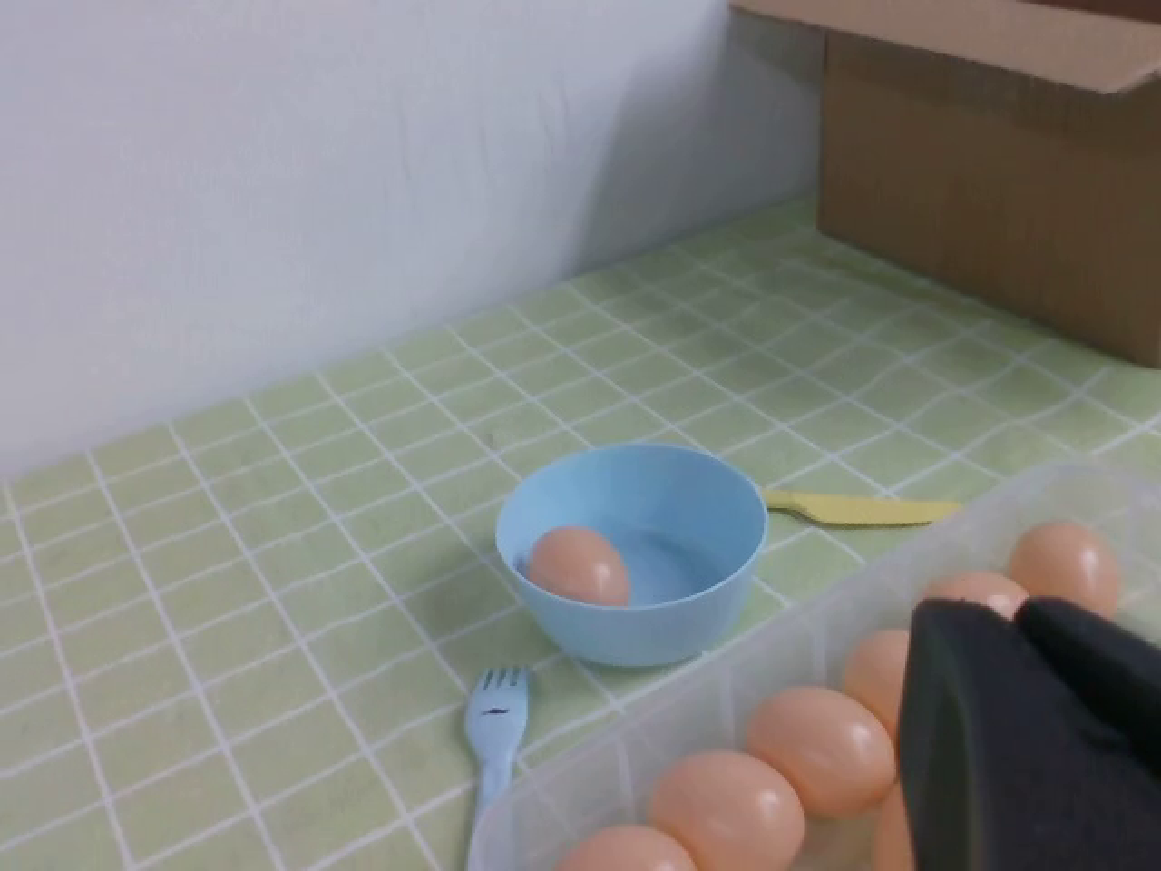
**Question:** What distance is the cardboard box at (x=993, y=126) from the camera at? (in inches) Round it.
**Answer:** Its depth is about 27 inches.

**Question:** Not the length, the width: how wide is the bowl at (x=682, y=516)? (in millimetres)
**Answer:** It's about 115 millimetres across.

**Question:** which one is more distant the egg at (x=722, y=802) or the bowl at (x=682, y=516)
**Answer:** The bowl is deeper.

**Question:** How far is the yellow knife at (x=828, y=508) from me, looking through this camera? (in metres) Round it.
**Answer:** That's 0.56 metres.

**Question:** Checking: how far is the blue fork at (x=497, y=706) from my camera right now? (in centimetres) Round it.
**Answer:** The depth is 46 centimetres.

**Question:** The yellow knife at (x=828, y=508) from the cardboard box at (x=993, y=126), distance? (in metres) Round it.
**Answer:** Around 0.28 metres.

